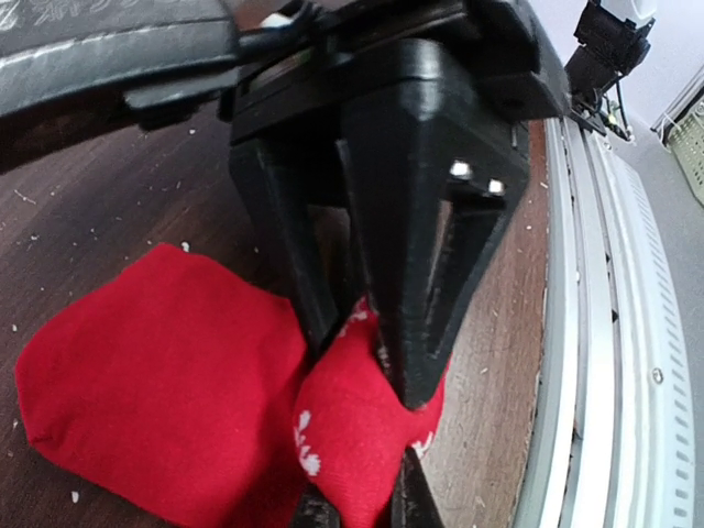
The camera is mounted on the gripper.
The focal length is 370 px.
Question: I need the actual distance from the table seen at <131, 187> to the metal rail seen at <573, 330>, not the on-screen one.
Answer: ~0.220 meters

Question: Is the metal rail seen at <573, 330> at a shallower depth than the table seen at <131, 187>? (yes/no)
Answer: No

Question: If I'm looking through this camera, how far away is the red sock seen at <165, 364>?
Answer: ~0.096 meters

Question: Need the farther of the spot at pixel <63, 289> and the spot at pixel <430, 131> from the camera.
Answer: The spot at pixel <63, 289>

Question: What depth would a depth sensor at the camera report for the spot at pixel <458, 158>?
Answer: ~0.070 meters

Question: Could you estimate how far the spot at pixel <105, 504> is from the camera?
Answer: ~0.076 meters

